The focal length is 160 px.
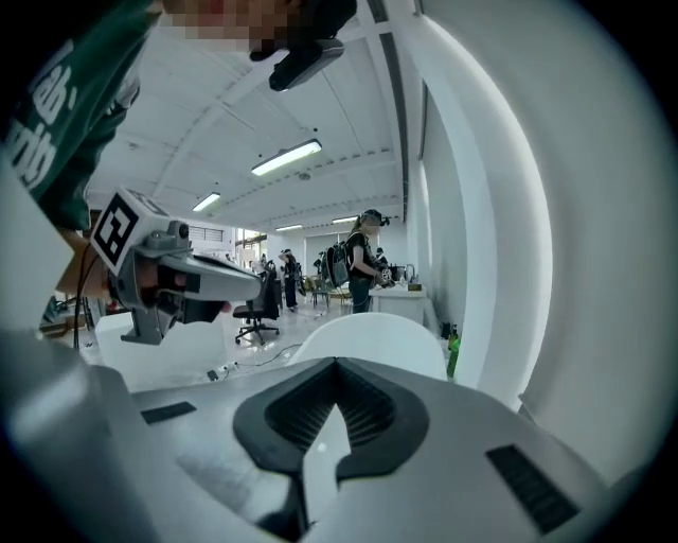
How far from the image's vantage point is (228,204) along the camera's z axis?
344.2 centimetres

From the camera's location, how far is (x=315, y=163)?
2447mm

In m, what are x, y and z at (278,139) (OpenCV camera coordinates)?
(-0.803, -1.865, 1.774)

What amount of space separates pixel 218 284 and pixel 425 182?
2415mm

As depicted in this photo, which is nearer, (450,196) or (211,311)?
(211,311)

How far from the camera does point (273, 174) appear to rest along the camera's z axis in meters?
2.64

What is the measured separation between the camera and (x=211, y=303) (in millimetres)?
159

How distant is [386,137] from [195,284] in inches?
106.25

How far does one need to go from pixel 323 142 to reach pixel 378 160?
0.89 m

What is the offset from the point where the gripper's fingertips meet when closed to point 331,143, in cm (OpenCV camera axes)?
(-6.7, -195.5, 186.3)

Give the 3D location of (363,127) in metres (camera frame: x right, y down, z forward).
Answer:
(0.362, -1.912, 1.660)

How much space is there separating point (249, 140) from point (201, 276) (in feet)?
8.73

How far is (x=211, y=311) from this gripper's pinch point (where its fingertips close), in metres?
0.15

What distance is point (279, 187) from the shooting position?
2.91 m

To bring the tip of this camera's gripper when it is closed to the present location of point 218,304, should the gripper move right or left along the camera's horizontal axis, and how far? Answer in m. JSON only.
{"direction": "left", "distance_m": 0.130}

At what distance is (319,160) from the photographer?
7.732 ft

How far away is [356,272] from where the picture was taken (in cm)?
143.6

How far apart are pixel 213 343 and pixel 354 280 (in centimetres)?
169.5

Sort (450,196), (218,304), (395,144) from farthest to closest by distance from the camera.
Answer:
(395,144) > (450,196) > (218,304)

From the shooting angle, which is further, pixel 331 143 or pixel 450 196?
pixel 331 143

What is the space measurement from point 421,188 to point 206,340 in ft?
10.42

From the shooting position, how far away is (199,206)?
9.020 feet

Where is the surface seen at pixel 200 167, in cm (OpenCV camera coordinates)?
(-231.0, -182.9, 195.4)

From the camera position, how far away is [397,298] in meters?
1.25

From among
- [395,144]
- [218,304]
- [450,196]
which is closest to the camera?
[218,304]

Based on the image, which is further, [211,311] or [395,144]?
[395,144]
